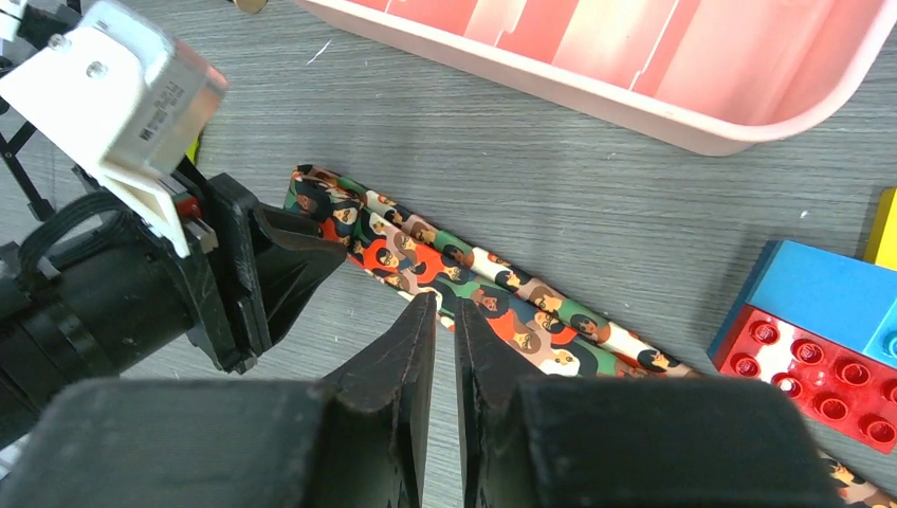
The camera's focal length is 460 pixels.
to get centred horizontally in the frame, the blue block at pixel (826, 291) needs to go left.
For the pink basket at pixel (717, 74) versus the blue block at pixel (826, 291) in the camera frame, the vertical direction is up.
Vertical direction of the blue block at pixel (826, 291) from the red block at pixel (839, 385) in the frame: up
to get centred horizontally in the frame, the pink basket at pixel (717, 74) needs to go left.
